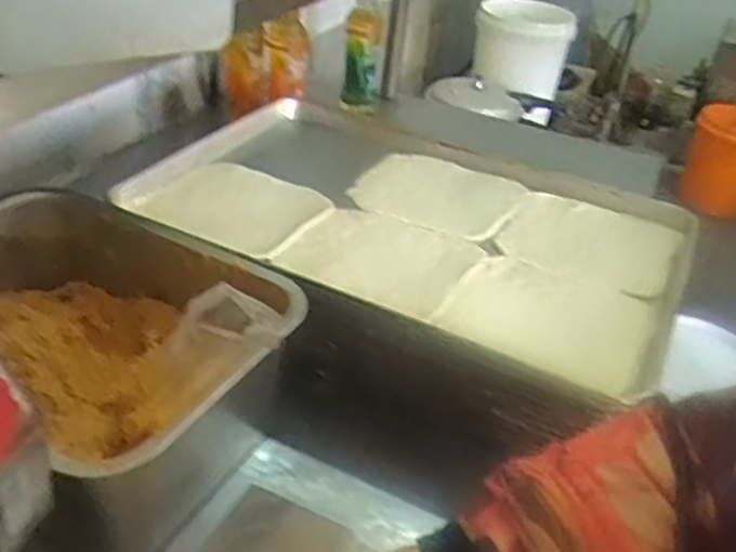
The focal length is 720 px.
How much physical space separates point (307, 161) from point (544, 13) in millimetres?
1240

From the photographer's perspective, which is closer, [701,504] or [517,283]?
[701,504]

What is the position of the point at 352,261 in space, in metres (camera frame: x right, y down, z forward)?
(-0.017, -0.016, 0.768)

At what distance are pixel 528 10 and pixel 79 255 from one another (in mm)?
1624

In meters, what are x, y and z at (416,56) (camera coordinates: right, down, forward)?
(0.147, -0.668, 2.200)

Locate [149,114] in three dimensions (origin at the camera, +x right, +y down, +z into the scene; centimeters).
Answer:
(-36.8, -27.3, 121.9)

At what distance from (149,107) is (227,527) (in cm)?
82.9

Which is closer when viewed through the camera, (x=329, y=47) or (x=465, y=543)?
(x=465, y=543)

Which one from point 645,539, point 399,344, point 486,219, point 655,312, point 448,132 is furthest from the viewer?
point 448,132

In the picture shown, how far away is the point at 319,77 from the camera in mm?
1629

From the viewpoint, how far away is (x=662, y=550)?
305 mm

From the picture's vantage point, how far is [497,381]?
649 mm

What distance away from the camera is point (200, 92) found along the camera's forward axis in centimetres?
131.2

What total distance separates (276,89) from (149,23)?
1.864ft

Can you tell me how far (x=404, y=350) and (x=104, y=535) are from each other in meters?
0.30

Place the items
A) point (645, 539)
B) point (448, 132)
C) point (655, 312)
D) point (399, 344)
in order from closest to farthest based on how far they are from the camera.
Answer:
point (645, 539) → point (399, 344) → point (655, 312) → point (448, 132)

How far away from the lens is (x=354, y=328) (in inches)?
27.51

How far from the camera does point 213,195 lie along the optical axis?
854 millimetres

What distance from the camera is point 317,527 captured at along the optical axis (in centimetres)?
60.2

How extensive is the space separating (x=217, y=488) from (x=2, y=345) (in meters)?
0.24

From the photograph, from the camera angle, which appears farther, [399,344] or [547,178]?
[547,178]

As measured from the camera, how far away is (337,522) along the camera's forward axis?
2.004 feet

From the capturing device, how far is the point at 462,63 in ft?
7.94
